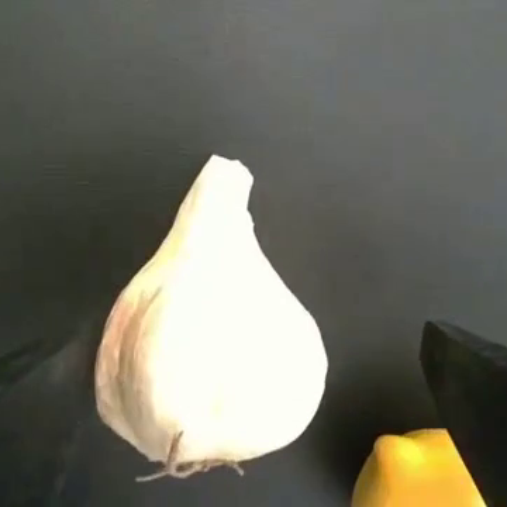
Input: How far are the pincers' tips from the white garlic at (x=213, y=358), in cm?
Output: 2.7 cm
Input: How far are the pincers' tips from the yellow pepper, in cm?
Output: 4.9 cm
